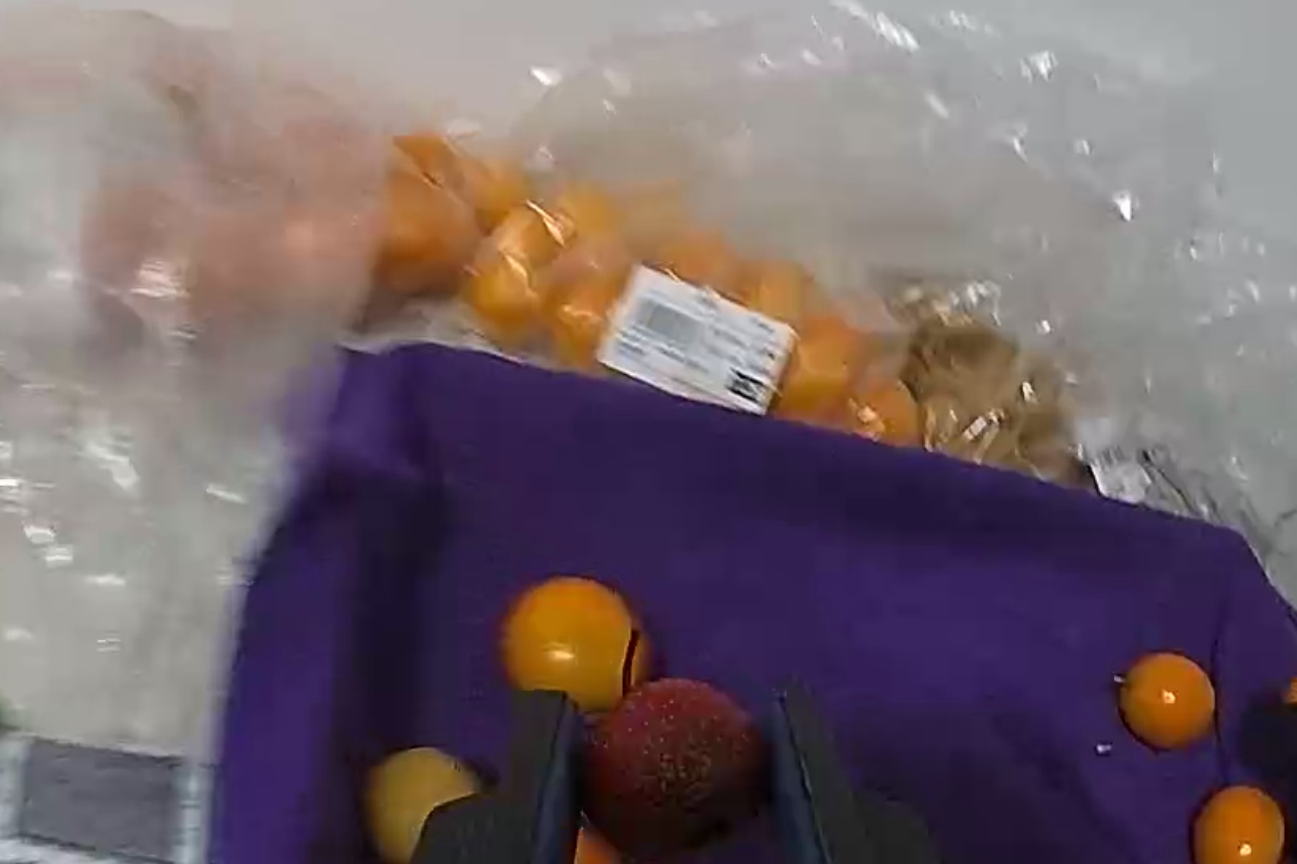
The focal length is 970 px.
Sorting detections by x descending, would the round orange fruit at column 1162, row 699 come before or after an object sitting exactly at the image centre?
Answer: before
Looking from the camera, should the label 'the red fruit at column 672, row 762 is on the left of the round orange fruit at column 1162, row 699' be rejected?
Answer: no
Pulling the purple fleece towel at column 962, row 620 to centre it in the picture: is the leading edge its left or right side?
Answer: left
